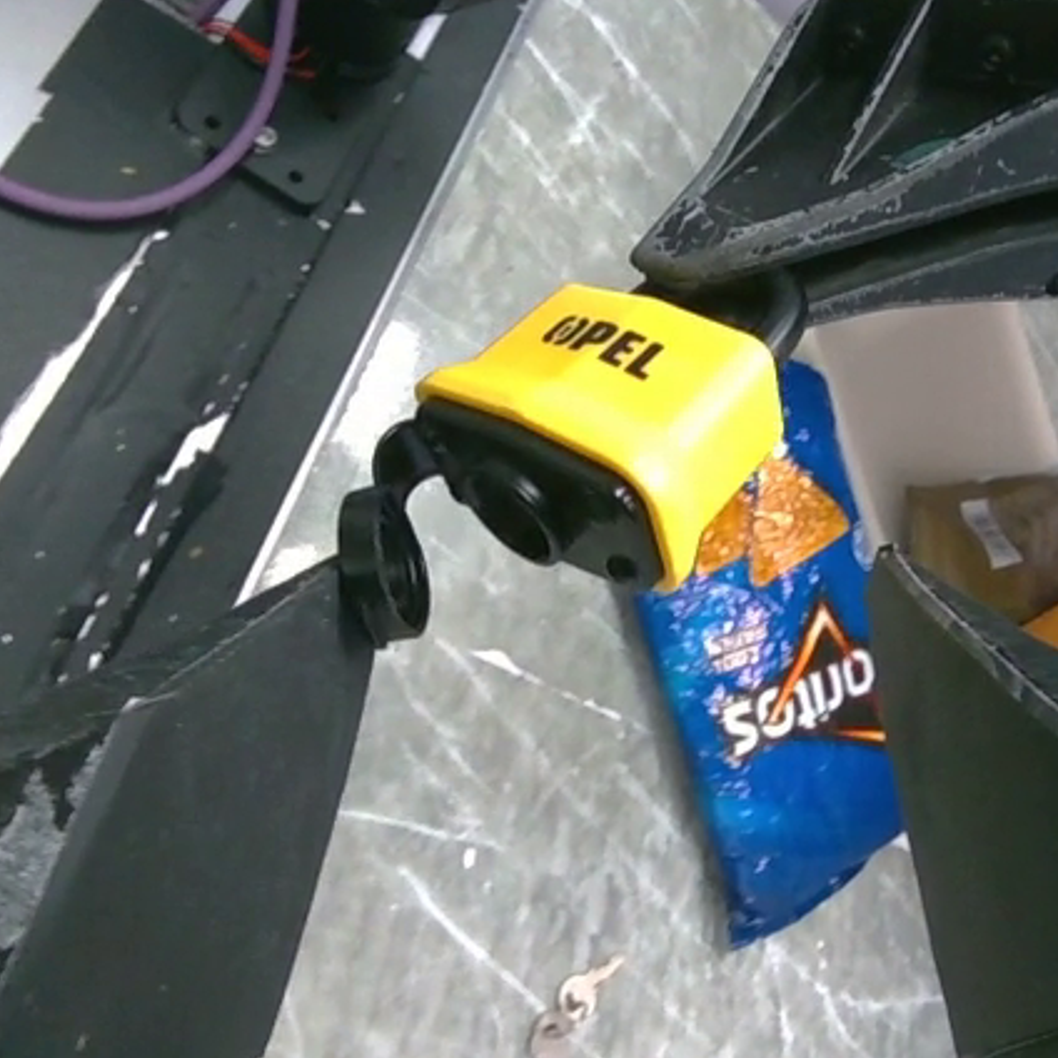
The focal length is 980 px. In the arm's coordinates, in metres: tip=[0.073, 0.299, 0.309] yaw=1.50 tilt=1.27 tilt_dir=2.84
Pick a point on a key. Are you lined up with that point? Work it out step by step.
Key: at (575, 999)
Spot straight below the gripper: (617, 577)
Offset right in the image ≈ 0.187 m (measured in the arm's xy plane; from this camera angle, the point appears left of the landing spot)
Offset up in the image ≈ -0.127 m
Image right, in the arm's axes = (cos(yaw), sin(yaw)) = (cos(1.50), sin(1.50)) = (0.071, 0.997)
Image up, in the arm's axes = (-sin(yaw), cos(yaw)) = (-0.997, 0.071)
Move = offset right × image right + offset up × image up = 0.187 × (0.071, 0.997) + (-0.127) × (-0.997, 0.071) = (0.140, 0.177) m
Goal = tip + move = (0.073, 0.299) + (0.140, 0.177) = (0.213, 0.476) m
Length of the move = √(0.140² + 0.177²) = 0.226 m
Lined up (within 0.02 m)? 0.226 ≥ 0.02, so no
